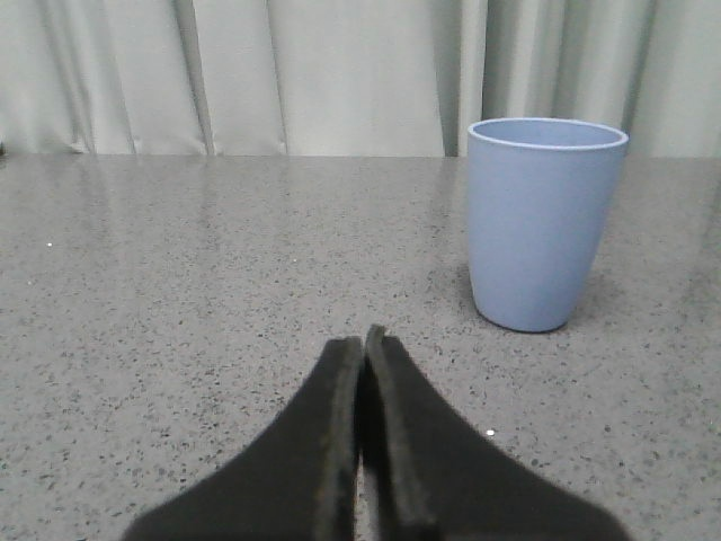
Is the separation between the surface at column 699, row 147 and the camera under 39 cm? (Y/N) N
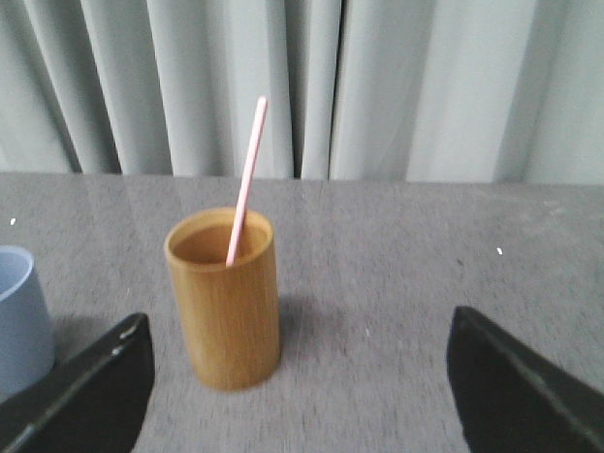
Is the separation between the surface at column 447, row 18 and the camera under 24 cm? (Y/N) N
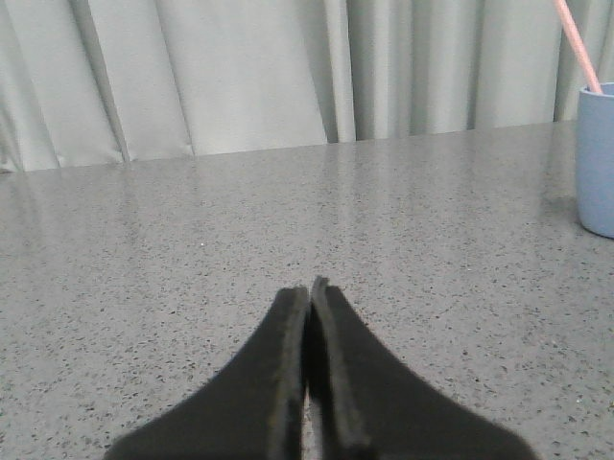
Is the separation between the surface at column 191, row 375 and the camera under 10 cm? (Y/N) N
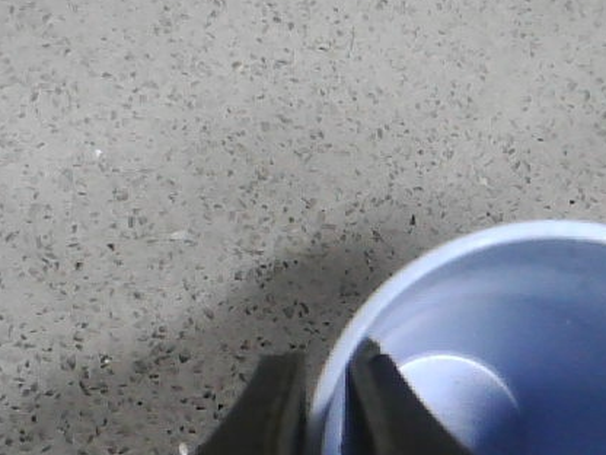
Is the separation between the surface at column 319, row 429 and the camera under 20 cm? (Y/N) Y
